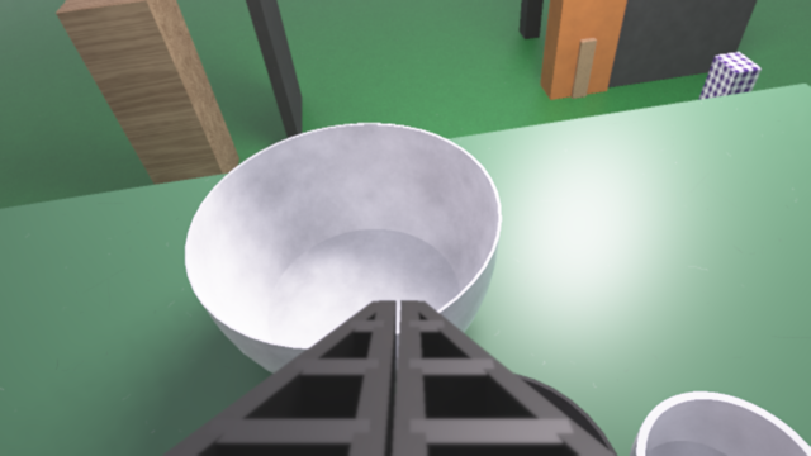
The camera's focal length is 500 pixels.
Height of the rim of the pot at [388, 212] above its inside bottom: 11.5 centimeters
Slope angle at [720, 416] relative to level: 88°
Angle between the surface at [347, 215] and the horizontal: 60°
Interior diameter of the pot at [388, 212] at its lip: 24.7 centimeters
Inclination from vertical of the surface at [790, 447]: 1°
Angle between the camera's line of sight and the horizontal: 45°
